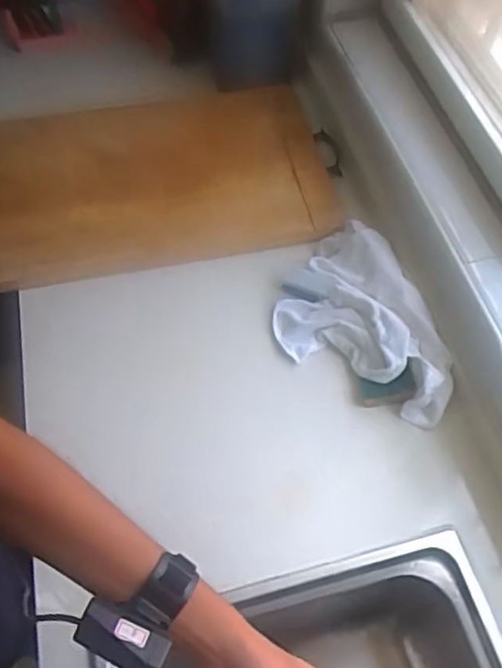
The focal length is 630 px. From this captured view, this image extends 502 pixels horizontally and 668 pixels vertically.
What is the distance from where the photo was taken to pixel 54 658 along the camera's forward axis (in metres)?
0.766

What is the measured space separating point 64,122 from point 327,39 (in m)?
0.505

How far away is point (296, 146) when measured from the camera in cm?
109.3

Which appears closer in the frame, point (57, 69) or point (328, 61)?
point (328, 61)

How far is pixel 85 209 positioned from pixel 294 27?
0.495 meters

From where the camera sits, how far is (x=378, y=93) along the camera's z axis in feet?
3.606

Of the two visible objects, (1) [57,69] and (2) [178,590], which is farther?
(1) [57,69]

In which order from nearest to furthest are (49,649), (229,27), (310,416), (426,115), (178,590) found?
(178,590) → (49,649) → (310,416) → (426,115) → (229,27)

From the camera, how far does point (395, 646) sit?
0.905m

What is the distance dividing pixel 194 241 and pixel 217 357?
0.659 feet

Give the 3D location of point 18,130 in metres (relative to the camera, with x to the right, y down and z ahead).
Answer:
(-0.430, -0.376, 1.163)

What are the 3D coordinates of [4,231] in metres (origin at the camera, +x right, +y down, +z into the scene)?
(-0.401, -0.167, 1.023)

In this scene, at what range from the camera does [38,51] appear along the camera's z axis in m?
1.310

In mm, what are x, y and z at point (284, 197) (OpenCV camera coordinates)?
(57, -231, 1064)

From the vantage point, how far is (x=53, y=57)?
130.4 cm

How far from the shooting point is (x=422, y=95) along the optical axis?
1044 millimetres

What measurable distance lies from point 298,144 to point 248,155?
0.090 m

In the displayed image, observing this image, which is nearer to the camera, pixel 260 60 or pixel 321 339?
pixel 321 339

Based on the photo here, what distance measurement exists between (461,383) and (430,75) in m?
0.510

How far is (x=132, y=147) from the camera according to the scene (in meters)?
1.126

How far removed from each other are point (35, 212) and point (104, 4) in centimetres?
51.1

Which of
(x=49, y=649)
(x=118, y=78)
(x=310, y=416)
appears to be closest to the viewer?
(x=49, y=649)

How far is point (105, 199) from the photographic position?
3.426ft
